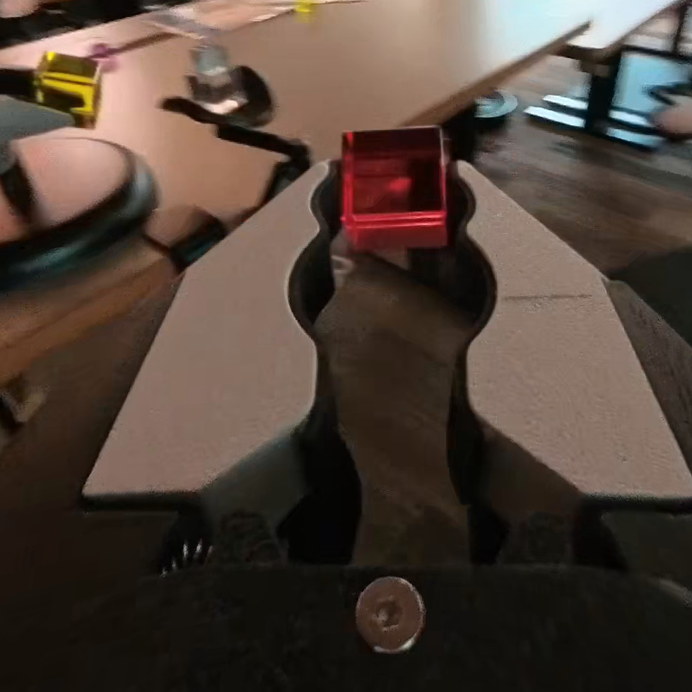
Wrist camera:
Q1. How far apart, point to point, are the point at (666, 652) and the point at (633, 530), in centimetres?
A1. 1.3 centimetres

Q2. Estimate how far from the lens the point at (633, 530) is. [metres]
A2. 0.064 metres

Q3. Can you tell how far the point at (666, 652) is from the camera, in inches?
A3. 2.1 inches

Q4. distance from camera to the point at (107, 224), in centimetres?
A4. 54.3 centimetres

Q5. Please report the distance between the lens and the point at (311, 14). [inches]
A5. 41.3 inches

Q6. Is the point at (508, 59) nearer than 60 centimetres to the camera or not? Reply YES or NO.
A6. NO

